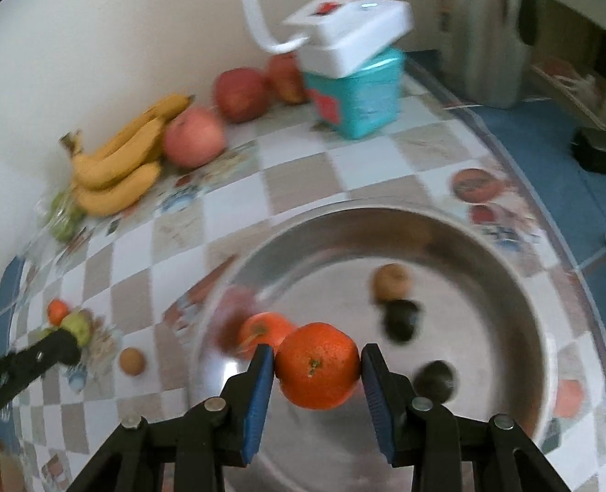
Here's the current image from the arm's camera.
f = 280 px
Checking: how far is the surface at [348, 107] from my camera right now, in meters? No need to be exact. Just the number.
0.24
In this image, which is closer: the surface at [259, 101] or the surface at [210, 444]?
surface at [210, 444]
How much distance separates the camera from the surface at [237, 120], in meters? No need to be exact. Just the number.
0.33
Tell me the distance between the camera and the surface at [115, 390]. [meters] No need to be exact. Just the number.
0.21
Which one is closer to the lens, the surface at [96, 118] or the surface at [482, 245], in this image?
surface at [482, 245]
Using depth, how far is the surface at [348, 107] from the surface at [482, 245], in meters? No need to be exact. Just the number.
0.17
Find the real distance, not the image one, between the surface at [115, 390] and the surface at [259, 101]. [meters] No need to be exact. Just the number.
0.36
